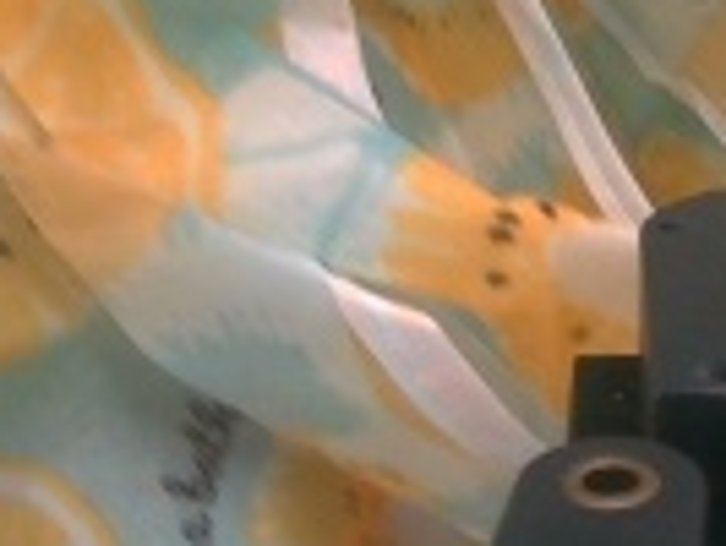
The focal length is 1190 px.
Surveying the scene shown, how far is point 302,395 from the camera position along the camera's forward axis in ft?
0.365

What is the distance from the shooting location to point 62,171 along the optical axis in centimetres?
11.7

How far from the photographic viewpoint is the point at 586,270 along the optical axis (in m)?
0.107

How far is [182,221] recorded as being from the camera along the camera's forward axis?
11.1 cm

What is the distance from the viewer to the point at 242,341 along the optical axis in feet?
0.367

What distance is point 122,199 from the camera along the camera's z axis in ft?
0.373

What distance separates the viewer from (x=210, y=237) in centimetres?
11.0
